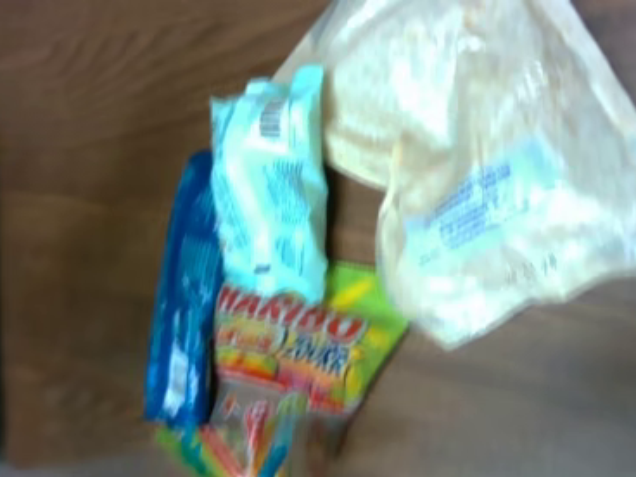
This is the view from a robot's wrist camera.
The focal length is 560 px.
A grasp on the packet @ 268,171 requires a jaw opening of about 6.5cm.
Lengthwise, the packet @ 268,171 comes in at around 12.0cm.
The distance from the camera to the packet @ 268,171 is 30.4cm.
